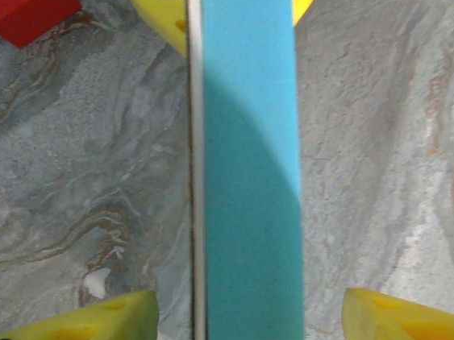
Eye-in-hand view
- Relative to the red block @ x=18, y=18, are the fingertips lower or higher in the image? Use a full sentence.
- In the image, the fingertips appear lower than the red block @ x=18, y=18.
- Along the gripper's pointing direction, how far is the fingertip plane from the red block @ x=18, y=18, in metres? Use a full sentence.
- Looking down the gripper's axis, the fingertips are behind the red block @ x=18, y=18 by 0.182 m.
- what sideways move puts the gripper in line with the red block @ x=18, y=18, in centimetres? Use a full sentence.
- Seen from the wrist camera, the red block @ x=18, y=18 is offset from the fingertips by 16.4 cm to the left.
